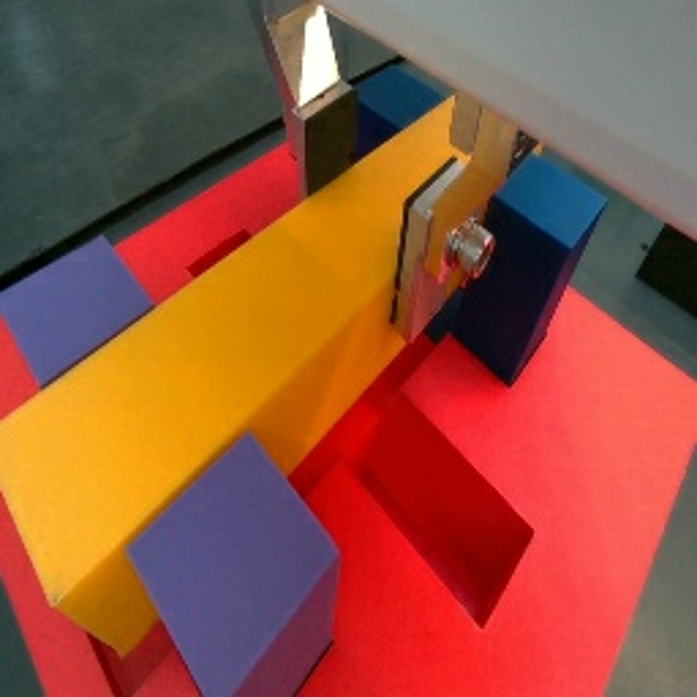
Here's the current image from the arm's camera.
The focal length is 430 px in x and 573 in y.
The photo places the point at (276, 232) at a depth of 13cm.
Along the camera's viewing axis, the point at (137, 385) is 10cm out.
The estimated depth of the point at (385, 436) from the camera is 19cm.
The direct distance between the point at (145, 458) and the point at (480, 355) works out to 14cm.
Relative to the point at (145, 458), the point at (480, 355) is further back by 9cm.
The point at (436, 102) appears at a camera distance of 18cm.
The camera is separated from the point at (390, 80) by 18cm.
